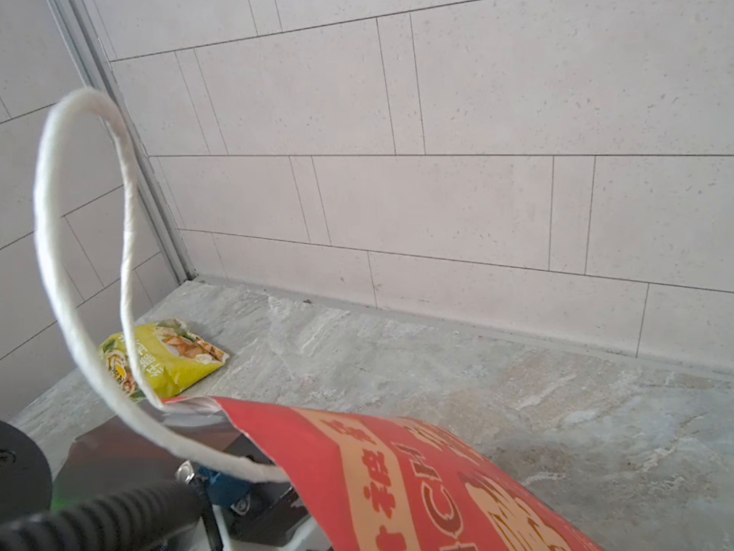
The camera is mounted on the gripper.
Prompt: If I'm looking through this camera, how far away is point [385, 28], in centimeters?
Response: 51.2 cm.

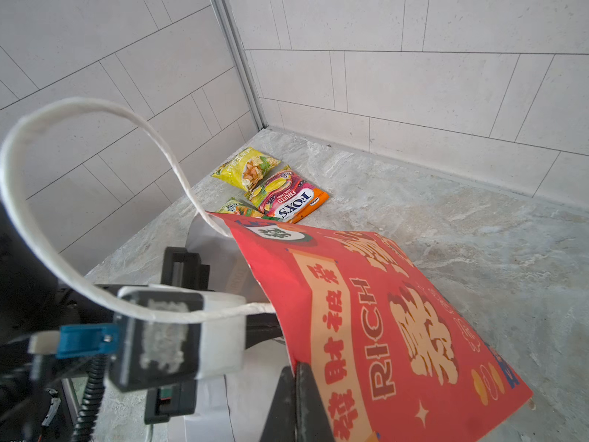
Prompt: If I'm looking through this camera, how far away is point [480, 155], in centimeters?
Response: 46.9 cm.

